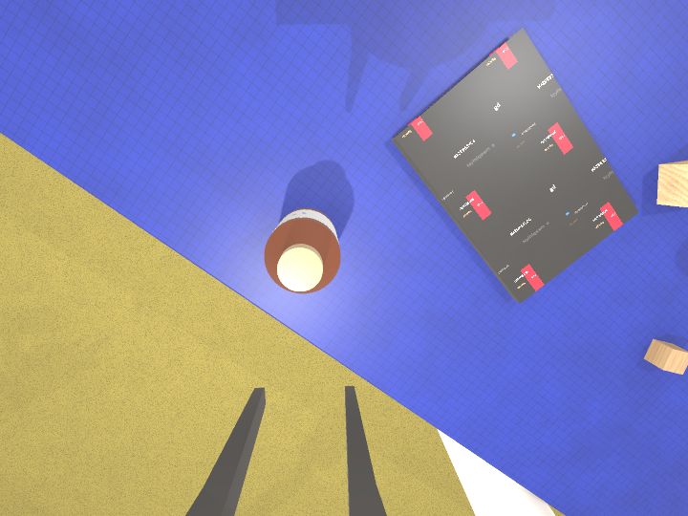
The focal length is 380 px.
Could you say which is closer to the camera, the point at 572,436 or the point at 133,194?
the point at 133,194

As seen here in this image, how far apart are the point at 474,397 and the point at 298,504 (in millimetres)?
991

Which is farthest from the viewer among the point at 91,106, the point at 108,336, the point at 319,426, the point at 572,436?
the point at 319,426

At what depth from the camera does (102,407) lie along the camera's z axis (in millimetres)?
1054

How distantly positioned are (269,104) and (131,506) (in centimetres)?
130.1

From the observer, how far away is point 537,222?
364 millimetres

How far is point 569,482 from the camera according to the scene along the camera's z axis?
1.489 ft

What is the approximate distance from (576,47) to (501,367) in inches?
12.49

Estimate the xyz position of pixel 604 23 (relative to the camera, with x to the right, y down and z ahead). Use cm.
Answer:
(23.2, -20.9, 34.2)

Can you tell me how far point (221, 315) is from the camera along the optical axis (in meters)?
1.014

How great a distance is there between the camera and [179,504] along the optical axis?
1.138 metres

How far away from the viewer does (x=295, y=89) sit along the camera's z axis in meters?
0.339

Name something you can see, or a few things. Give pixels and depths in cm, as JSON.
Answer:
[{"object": "cube", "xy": [667, 356], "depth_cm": 39.7}, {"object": "book", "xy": [516, 168], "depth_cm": 35.2}, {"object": "bottle", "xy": [303, 251], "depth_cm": 25.0}]

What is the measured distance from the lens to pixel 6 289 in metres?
0.965

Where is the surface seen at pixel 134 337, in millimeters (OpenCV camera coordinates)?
(-554, 211, 1014)

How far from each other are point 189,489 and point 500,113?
1276mm

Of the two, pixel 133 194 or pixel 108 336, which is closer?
pixel 133 194

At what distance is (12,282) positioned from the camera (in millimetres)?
962
